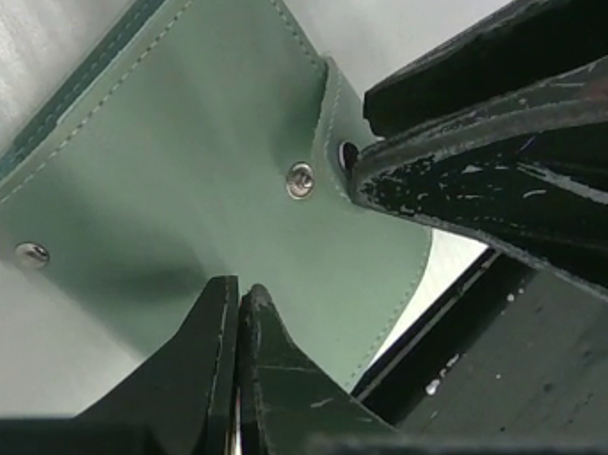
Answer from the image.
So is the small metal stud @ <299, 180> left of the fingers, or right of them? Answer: right
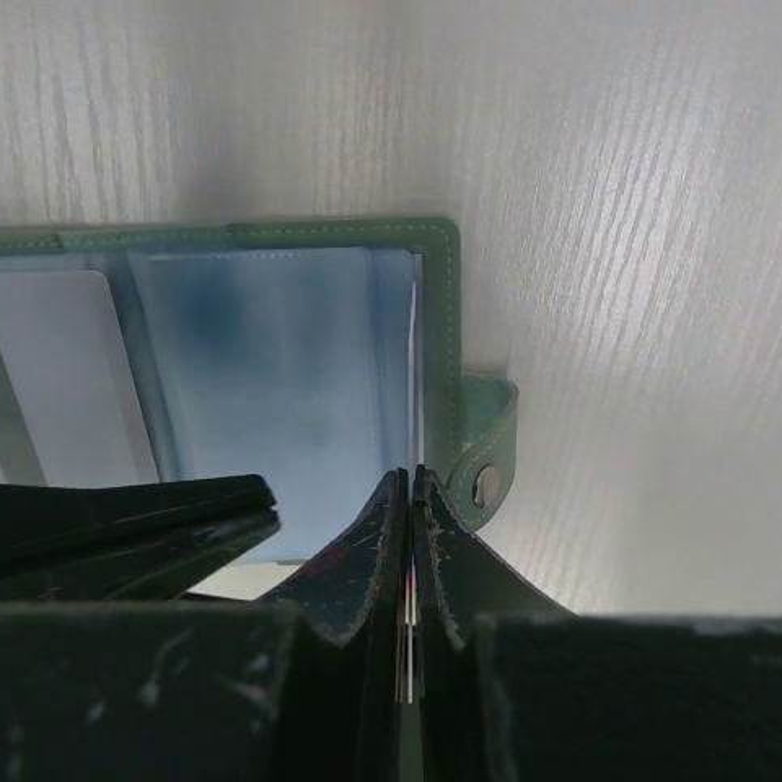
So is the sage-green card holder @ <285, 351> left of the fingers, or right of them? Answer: left
